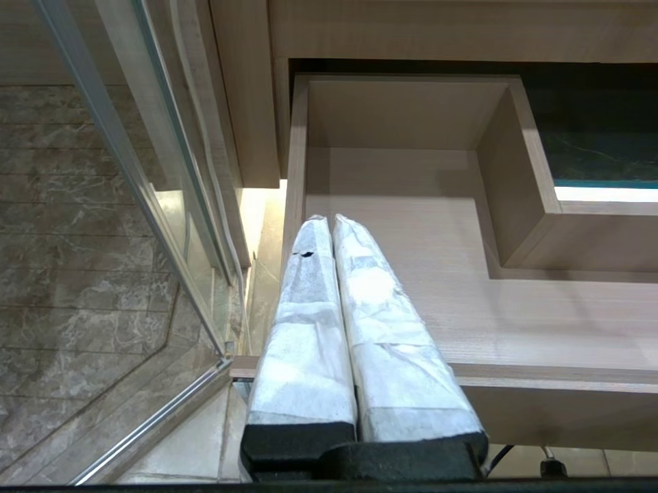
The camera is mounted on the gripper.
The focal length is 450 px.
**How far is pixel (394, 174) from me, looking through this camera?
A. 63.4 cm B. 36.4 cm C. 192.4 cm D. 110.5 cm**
A

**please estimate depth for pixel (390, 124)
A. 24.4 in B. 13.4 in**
A

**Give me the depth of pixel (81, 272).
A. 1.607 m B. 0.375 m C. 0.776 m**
C

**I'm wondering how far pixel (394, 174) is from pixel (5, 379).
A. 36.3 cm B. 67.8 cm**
B

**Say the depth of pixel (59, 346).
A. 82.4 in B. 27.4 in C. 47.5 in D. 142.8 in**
B

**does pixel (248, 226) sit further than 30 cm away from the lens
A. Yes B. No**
A

